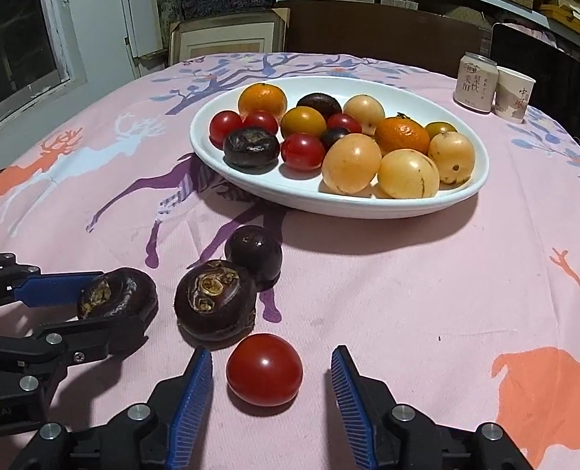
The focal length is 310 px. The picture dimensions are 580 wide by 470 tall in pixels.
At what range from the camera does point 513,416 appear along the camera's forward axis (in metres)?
0.101

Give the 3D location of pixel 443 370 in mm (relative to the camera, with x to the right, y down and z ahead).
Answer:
(74, 62, 125)

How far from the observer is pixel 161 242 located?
0.193 meters

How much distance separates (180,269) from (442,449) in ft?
0.530

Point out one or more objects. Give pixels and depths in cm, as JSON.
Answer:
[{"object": "red tomato", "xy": [263, 370], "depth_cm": 10.7}]

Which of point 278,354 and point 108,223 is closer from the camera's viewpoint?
point 278,354

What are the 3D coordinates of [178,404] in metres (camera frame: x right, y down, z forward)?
(-0.032, 0.048, 0.075)

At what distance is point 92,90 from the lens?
1138mm

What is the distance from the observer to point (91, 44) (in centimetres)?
102.4

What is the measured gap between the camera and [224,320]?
0.428 ft

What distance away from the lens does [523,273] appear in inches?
6.53

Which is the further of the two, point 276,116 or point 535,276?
point 276,116

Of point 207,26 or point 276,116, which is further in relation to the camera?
point 207,26

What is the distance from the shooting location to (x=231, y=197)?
22.6 cm

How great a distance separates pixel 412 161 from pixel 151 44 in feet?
5.622

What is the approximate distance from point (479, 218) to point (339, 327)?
5.86 inches

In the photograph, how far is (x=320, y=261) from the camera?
0.180 metres

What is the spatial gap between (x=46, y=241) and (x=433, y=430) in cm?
27.4
